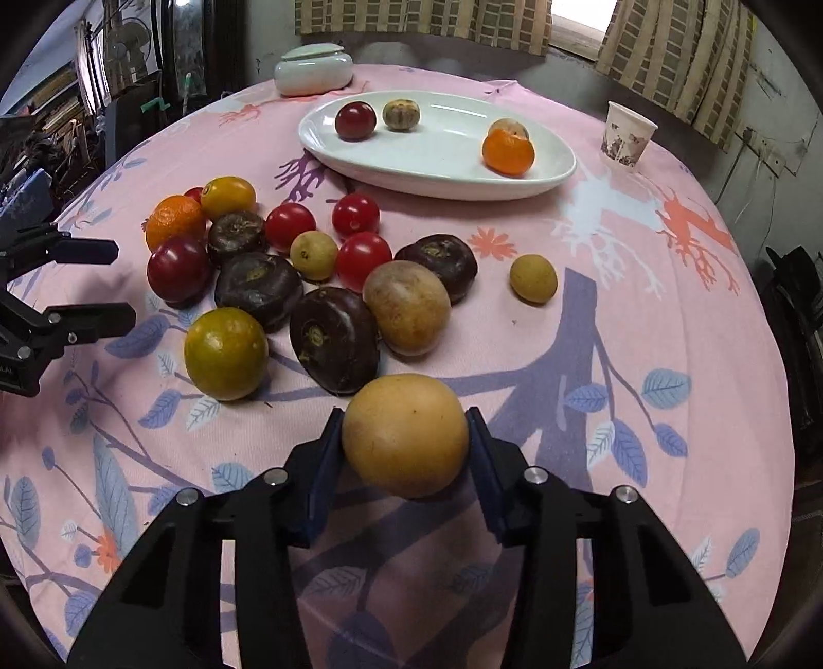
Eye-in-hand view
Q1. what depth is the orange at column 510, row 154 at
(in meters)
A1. 0.213m

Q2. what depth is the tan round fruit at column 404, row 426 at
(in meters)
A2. 0.095m

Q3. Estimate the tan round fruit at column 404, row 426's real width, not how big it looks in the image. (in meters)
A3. 0.043m

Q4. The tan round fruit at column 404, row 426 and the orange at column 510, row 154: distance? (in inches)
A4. 8.8in

